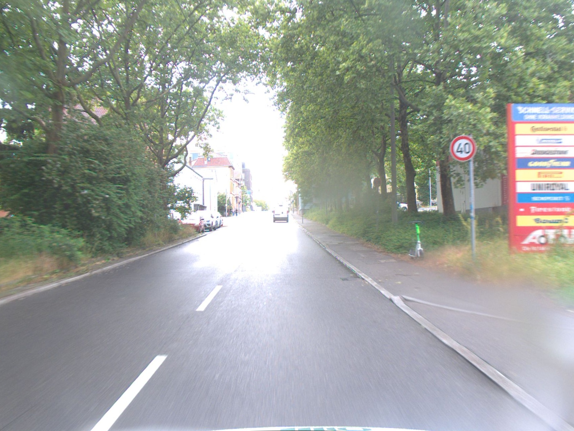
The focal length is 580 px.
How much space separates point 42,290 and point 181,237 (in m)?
18.5

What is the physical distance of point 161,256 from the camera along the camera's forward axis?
66.9 feet

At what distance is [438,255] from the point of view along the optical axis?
1627 cm

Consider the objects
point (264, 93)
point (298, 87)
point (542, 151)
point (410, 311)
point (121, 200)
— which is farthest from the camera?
point (264, 93)

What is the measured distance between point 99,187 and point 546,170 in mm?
11664

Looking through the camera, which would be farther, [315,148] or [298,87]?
[315,148]

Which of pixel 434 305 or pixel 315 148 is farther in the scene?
pixel 315 148

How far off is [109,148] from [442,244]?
1076 cm

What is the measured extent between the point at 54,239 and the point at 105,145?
4208 millimetres

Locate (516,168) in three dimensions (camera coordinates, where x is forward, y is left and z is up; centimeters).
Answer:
(1377, -550, 106)

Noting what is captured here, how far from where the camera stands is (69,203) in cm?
1596

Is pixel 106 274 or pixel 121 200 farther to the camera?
pixel 121 200

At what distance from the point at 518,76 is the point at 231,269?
1067 cm

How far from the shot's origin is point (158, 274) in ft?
46.5

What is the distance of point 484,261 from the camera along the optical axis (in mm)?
12836

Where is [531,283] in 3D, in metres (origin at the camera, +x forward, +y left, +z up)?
(10.45, -4.43, -1.17)

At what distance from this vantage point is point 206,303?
9.85 m

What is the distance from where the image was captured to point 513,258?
484 inches

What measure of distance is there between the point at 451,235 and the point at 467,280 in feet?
24.3

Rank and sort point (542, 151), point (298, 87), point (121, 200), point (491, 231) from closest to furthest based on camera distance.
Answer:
point (542, 151)
point (121, 200)
point (491, 231)
point (298, 87)

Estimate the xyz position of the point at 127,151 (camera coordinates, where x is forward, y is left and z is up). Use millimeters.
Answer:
(17851, 4902, 1877)

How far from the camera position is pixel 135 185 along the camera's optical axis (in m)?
18.2

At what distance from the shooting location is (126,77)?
75.4ft
